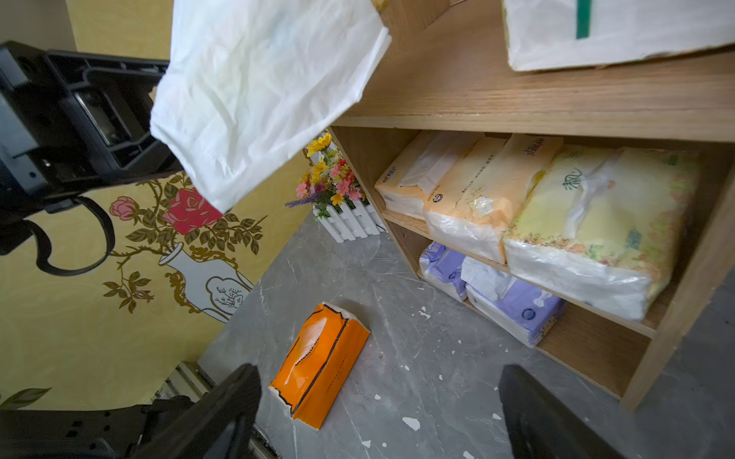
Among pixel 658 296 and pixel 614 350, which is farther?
pixel 614 350

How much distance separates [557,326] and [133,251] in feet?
2.674

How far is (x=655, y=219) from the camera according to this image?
0.549 ft

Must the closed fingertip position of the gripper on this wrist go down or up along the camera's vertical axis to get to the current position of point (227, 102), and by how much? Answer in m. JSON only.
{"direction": "up", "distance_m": 0.103}

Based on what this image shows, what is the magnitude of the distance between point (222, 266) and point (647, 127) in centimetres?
81.9

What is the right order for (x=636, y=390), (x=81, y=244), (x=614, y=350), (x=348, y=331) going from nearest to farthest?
(x=636, y=390), (x=614, y=350), (x=348, y=331), (x=81, y=244)

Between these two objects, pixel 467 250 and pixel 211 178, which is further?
pixel 467 250

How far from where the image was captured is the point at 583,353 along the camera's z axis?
30.4 cm

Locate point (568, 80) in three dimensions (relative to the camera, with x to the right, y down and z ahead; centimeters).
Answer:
(10.3, -7.5, 13.7)

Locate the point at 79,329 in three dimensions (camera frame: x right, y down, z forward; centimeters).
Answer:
(-59.1, 18.4, 51.4)

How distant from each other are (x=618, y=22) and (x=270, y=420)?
58.5 cm

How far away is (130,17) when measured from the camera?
55.9 cm

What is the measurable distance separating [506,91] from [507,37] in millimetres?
26

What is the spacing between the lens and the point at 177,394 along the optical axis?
570 millimetres

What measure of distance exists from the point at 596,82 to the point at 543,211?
98 millimetres

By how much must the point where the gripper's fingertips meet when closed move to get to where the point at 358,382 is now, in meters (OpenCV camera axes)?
(-0.028, 0.179, 0.322)

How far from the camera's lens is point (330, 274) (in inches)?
23.82

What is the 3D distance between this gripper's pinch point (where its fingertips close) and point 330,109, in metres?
0.111

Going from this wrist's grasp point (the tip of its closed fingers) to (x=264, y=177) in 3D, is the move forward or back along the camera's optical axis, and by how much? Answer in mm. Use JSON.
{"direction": "forward", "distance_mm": 24}

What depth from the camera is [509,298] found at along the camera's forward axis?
1.048ft

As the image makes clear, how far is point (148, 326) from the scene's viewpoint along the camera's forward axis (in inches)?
23.46

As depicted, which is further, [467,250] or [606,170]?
[467,250]

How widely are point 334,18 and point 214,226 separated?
714 millimetres

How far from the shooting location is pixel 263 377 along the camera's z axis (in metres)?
0.504

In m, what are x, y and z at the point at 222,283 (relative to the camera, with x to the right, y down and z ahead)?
(-0.423, 0.136, 0.714)

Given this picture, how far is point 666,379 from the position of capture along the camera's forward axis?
27.5cm

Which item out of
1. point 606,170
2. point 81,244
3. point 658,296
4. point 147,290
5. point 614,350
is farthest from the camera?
point 147,290
